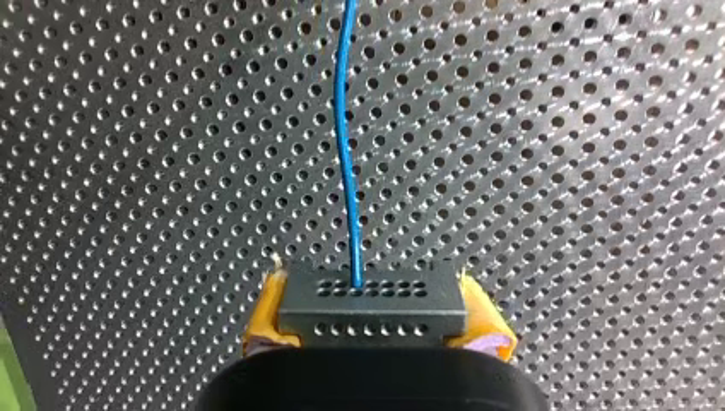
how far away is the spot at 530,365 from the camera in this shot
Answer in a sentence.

The image puts the spot at 530,365 at a depth of 42.4 centimeters.

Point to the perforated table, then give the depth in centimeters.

129,172, 39.4 centimeters

